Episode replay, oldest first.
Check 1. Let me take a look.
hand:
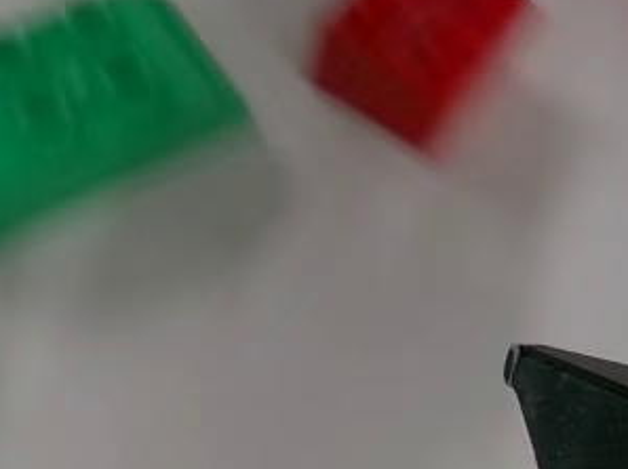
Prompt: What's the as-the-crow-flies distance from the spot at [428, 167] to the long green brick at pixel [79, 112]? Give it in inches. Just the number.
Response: 3

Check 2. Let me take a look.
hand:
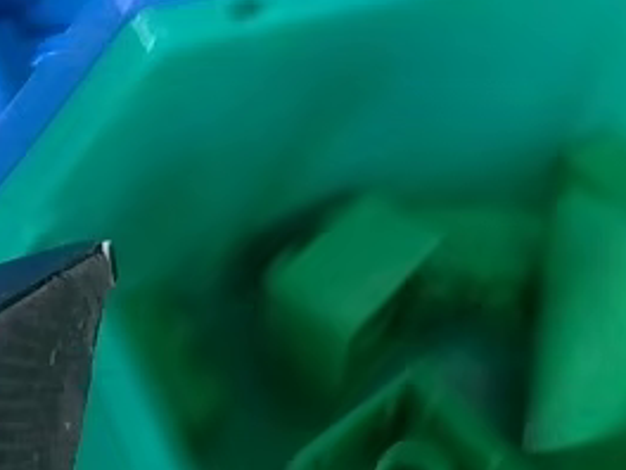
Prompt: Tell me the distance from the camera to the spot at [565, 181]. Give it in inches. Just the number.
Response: 9

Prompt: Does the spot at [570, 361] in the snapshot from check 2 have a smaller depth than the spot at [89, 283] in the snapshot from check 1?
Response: No

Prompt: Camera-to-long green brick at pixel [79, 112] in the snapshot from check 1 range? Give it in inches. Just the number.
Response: 6

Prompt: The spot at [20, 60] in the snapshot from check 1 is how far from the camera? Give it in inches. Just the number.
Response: 6

